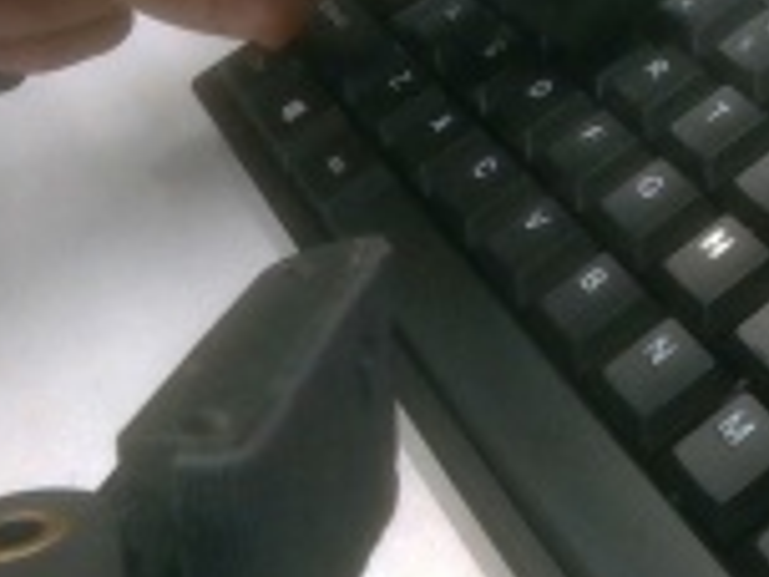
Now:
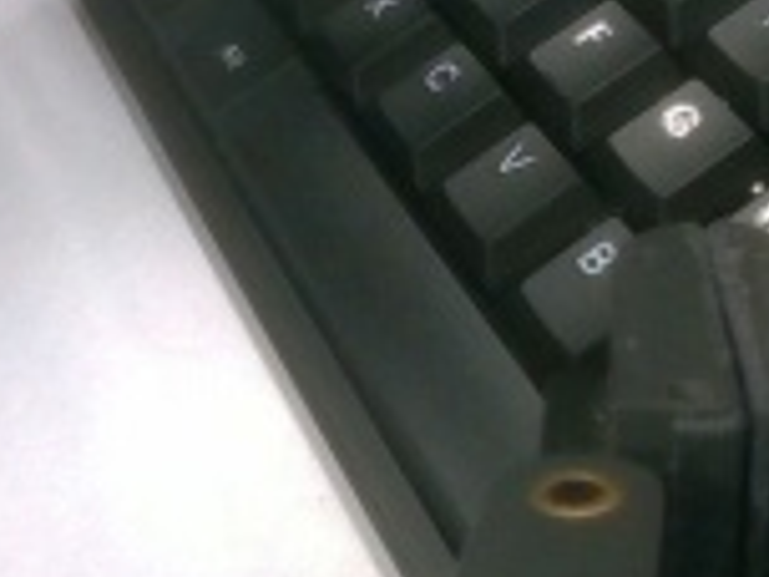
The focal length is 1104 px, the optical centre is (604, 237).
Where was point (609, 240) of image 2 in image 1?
[602, 267]
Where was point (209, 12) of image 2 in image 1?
[319, 136]
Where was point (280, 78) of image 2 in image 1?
[371, 178]
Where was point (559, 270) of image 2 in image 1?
[567, 289]
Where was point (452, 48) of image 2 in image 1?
[493, 149]
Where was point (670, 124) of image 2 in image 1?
[643, 189]
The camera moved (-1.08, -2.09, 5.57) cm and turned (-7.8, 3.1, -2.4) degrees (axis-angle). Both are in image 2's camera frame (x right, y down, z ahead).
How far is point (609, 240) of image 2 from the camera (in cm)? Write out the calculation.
In image 1: (602, 267)
Lens distortion: small
Without the rotation = (602, 267) rotated by (7.8, -3.1, 2.4) degrees = (544, 115)
Parallax in y = 115 - 240 = -125 px
Pixels from centre = 115 - 237 = -122 px
Depth = (focal length * move down - pixels from centre * move ahead) / parallax = (1104 * (-2.09) - (-122) * 5.57) / (-125) = (-2307.36 - (-679.54)) / (-125) = -1627.82 / (-125) = 13.0 cm
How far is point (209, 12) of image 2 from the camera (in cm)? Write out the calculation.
In image 1: (319, 136)
Lens distortion: small
Without the rotation = (319, 136) rotated by (7.8, -3.1, 2.4) degrees = (255, -35)
Parallax in y = -35 - 12 = -47 px
Pixels from centre = -35 - 237 = -272 px
Depth = (focal length * move down - pixels from centre * move ahead) / parallax = (1104 * (-2.09) - (-272) * 5.57) / (-47) = (-2307.36 - (-1515.04)) / (-47) = -792.32 / (-47) = 16.9 cm
